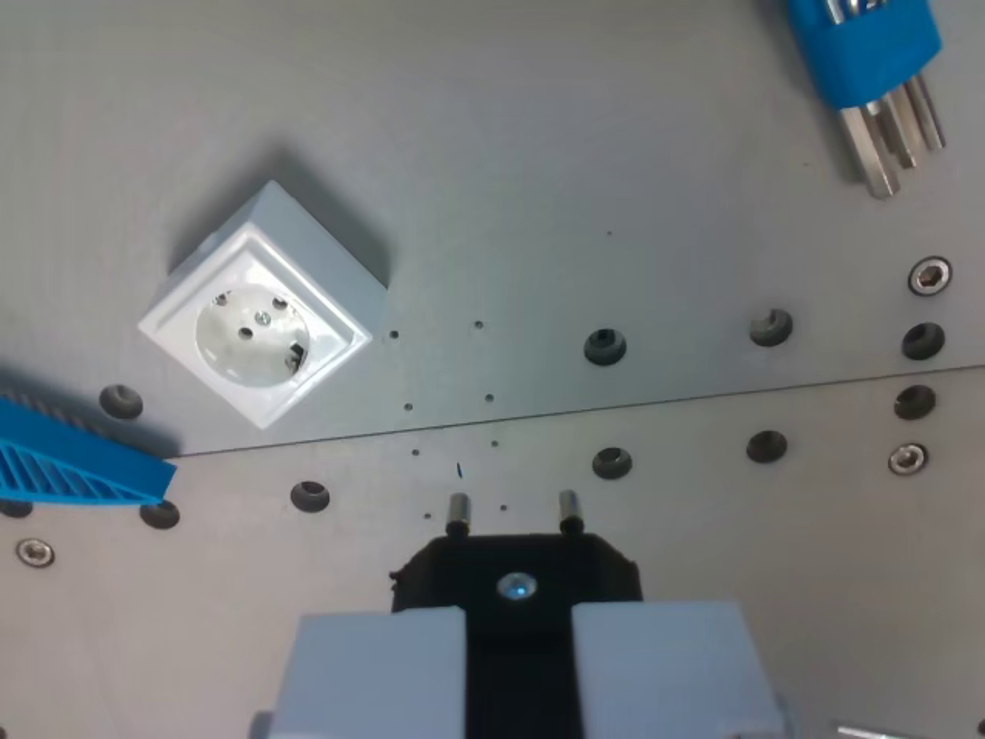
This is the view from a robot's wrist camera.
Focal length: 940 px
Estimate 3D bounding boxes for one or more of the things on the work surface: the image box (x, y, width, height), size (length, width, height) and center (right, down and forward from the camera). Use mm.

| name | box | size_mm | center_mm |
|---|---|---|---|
| white power socket | [139, 182, 247, 246] | [62, 61, 50] | [-84, -27, 358] |

